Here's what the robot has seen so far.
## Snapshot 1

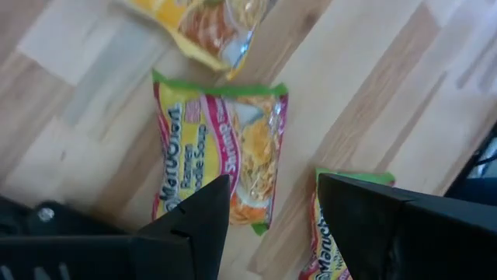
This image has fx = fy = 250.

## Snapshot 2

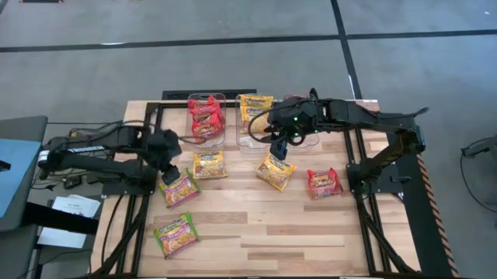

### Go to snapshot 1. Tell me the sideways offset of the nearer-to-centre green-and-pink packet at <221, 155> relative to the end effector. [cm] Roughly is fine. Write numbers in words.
left by three centimetres

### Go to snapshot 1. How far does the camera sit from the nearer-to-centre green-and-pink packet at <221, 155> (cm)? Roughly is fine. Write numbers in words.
twenty centimetres

